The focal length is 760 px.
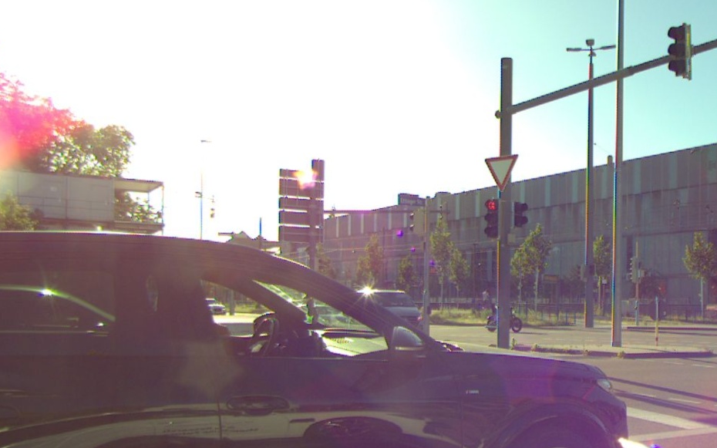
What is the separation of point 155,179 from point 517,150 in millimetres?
39071

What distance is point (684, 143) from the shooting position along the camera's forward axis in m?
76.7

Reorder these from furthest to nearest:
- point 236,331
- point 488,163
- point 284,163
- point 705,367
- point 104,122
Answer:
point 104,122, point 284,163, point 488,163, point 705,367, point 236,331

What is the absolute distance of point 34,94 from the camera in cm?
6823

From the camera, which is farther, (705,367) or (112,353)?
(705,367)

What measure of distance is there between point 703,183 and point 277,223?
185 feet

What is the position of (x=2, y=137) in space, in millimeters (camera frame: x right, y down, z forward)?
(-22972, -5239, 54250)

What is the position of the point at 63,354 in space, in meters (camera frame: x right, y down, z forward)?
(-1.09, 0.48, 3.01)

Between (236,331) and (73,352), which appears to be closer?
(73,352)

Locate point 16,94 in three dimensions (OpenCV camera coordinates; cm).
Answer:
(-2248, -811, 5537)

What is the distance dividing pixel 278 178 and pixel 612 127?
687 inches

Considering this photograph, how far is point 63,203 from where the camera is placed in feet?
155

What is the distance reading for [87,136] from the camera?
72098 mm

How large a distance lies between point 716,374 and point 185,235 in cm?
1120

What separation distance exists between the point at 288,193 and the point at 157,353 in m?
30.7

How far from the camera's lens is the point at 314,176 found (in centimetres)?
3415

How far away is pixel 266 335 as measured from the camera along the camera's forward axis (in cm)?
446

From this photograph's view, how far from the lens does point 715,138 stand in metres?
73.4

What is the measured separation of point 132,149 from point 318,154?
135ft

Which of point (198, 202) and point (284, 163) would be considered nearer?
point (284, 163)

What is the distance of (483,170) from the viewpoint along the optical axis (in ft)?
53.7

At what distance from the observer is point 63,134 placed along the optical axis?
238 feet

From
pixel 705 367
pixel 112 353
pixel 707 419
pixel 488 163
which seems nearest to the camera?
pixel 112 353
